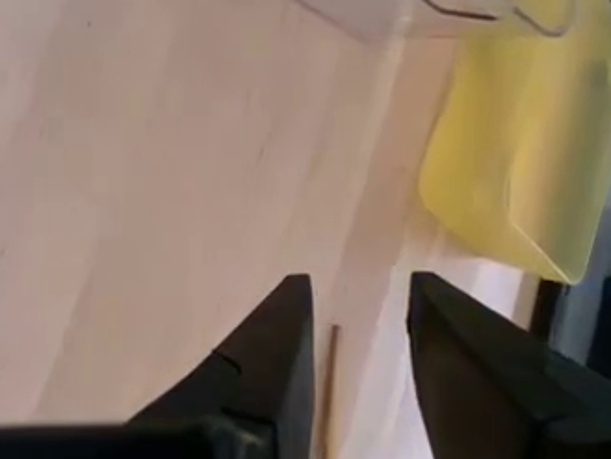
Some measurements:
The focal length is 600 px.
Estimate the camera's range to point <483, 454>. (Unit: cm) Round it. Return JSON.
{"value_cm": 7}
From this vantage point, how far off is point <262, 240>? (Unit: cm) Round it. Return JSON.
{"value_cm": 31}
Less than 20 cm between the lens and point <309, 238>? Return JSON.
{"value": false}
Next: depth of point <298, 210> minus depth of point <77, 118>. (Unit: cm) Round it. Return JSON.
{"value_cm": 8}
